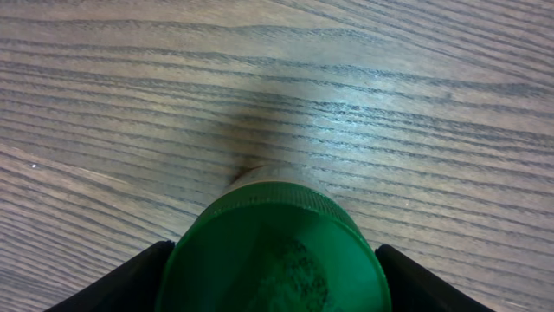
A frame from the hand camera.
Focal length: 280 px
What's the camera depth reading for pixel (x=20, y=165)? approximately 16.1 centimeters
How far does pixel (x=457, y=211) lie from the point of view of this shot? approximately 15.6 centimeters
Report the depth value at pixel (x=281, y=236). approximately 7.2 centimeters
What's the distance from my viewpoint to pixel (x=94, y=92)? approximately 15.8 centimeters
